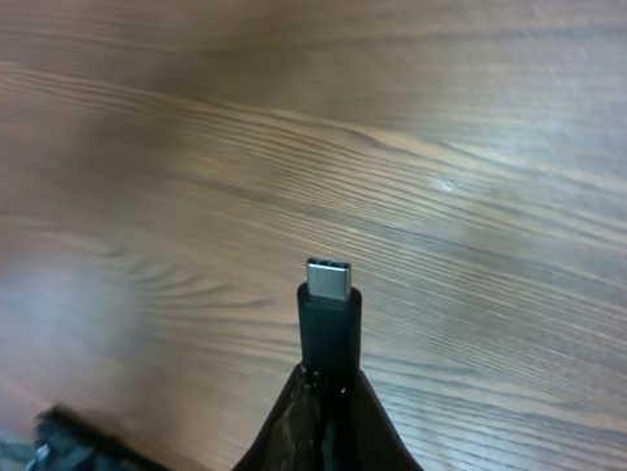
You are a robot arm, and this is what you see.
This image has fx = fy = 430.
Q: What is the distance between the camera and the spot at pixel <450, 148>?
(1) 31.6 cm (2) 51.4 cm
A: 1
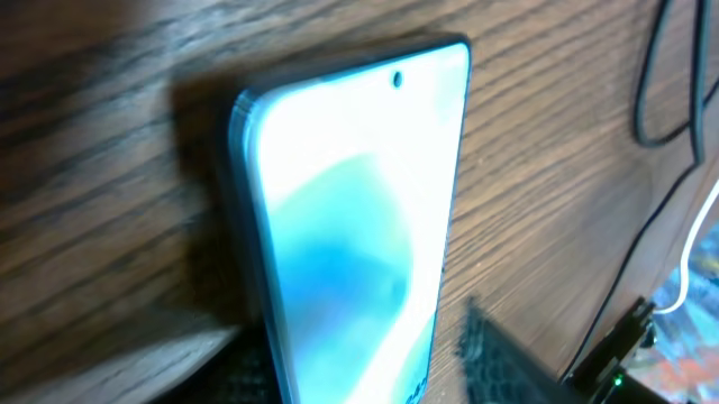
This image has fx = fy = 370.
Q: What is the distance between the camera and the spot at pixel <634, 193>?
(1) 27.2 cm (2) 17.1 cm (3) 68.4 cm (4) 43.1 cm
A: 1
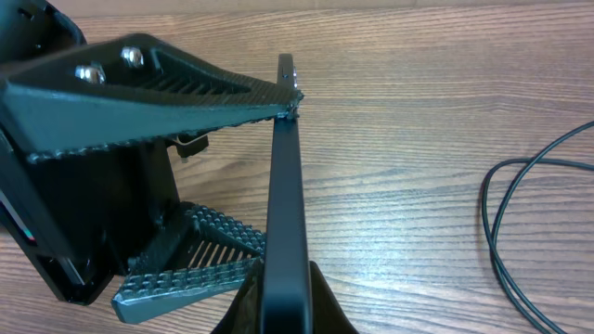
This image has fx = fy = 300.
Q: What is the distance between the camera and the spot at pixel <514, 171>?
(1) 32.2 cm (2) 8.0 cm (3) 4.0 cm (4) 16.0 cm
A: 1
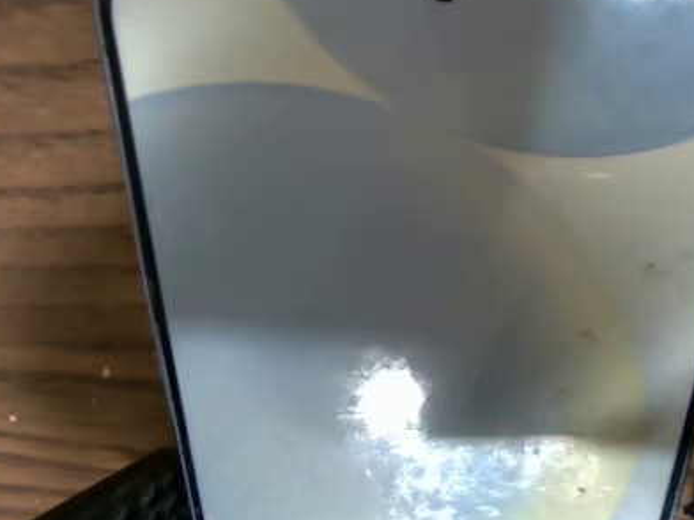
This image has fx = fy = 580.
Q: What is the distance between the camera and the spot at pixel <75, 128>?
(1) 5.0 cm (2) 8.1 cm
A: 2
